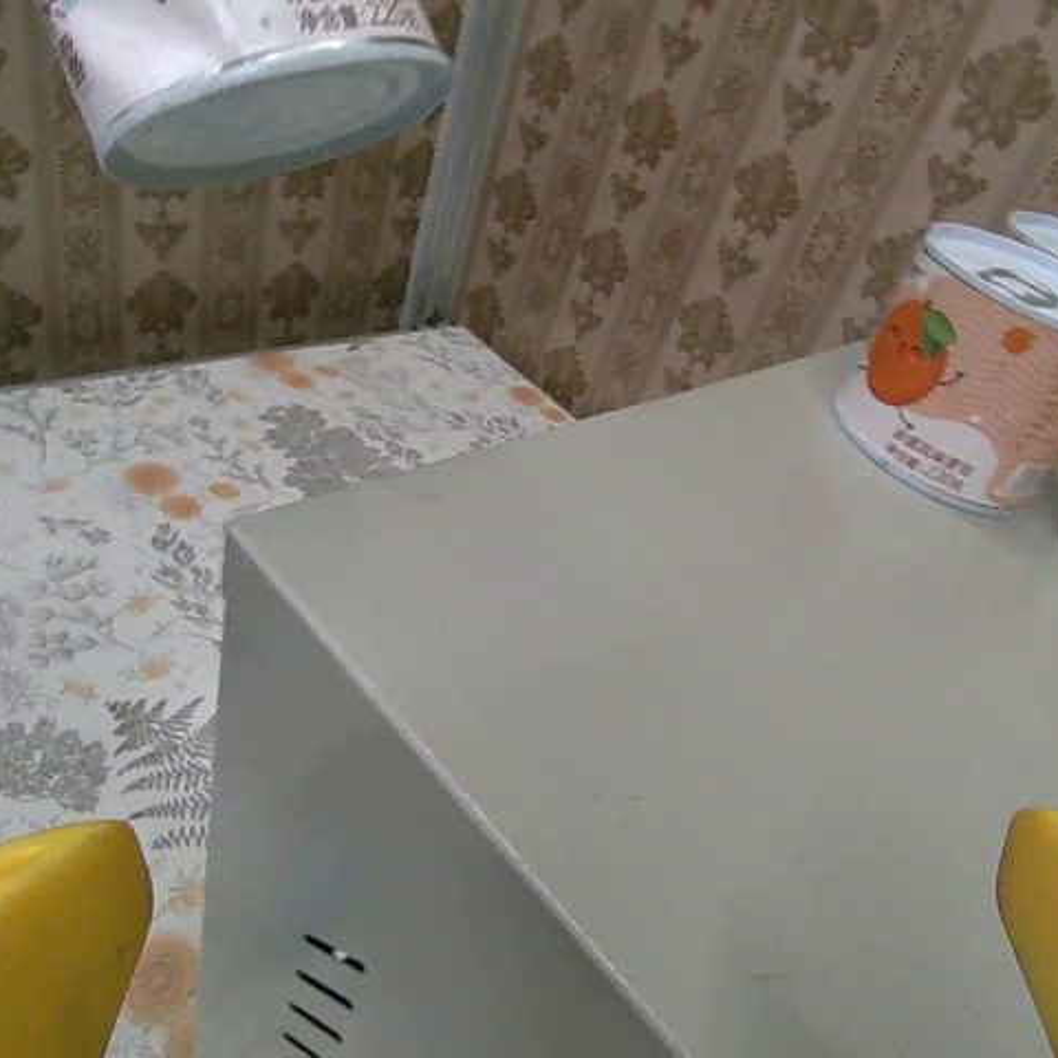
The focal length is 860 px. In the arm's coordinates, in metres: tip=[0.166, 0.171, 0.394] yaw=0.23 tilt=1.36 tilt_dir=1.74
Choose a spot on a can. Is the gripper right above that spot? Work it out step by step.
Can: at (1001, 353)
Spot straight below the gripper: (497, 998)
Offset right in the image ≈ 0.123 m
Offset up in the image ≈ 0.165 m
Image right, in the arm's axes = (cos(yaw), sin(yaw)) = (cos(0.23), sin(0.23)) = (0.974, 0.228)
Image up, in the arm's axes = (-sin(yaw), cos(yaw)) = (-0.228, 0.974)
Move = offset right × image right + offset up × image up = 0.123 × (0.974, 0.228) + 0.165 × (-0.228, 0.974) = (0.082, 0.189) m
Target = tip + move = (0.166, 0.171) + (0.082, 0.189) = (0.248, 0.360) m
Length of the move = √(0.082² + 0.189²) = 0.206 m
Lined up (within 0.02 m)? 0.206 ≥ 0.02, so no
